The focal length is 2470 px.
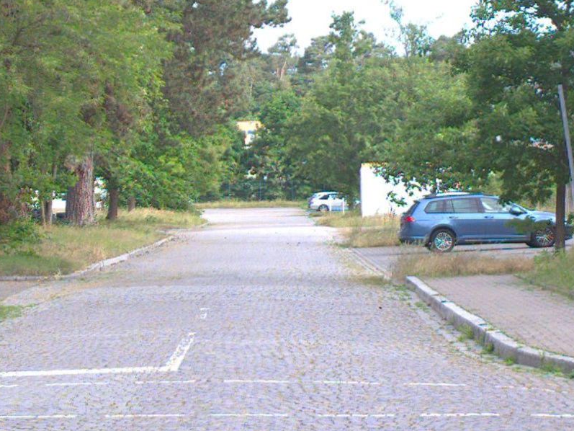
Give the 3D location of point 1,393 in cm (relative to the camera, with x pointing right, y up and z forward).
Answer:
(-212, -132, 1833)

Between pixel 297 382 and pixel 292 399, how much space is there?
1658 mm

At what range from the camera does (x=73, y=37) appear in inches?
1753

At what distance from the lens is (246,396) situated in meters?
17.8

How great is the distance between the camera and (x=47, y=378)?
19.9 metres

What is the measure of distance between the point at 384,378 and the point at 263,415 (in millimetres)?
3685

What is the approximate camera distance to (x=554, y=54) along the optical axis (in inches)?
1678

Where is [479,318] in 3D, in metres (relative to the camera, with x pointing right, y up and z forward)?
(2.23, -1.18, 28.75)

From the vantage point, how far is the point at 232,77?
78474mm

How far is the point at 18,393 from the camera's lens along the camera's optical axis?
18308 millimetres

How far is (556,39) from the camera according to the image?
4266 centimetres

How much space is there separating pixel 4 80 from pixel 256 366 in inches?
1056

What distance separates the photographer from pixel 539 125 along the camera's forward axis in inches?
1622

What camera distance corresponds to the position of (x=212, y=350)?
2284 centimetres

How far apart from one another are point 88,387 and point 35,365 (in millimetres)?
2948

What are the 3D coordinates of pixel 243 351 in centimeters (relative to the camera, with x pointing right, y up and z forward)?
(-40, -124, 2283)

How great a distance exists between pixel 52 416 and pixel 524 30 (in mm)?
27333
